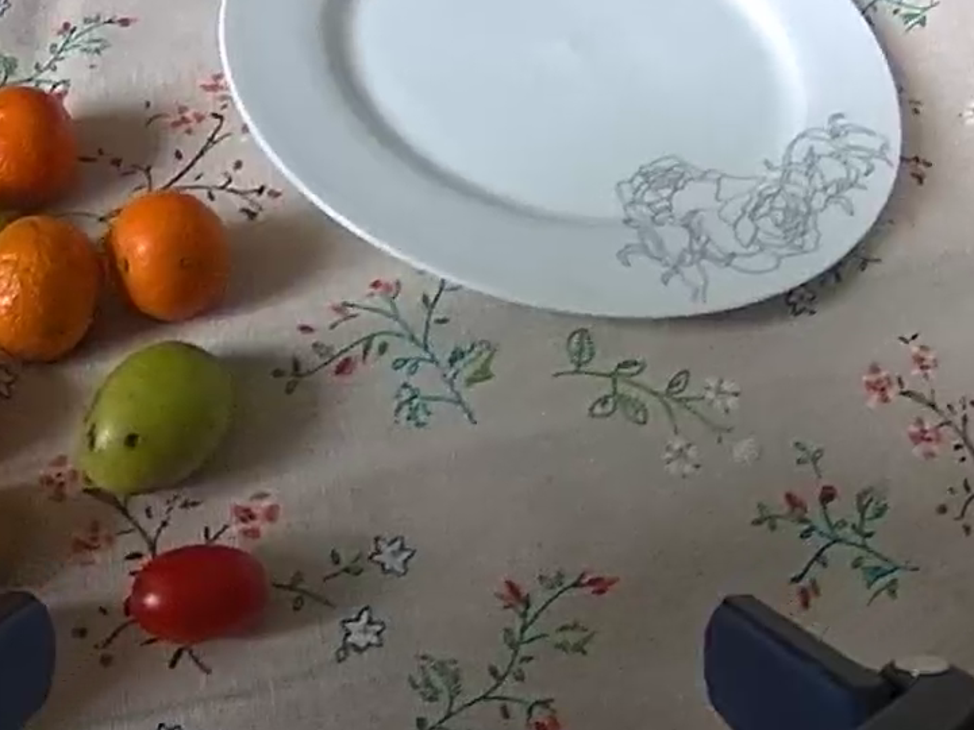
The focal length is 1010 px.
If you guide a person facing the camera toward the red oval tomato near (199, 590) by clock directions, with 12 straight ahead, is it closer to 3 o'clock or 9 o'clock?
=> 3 o'clock
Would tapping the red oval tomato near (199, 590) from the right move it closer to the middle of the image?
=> no
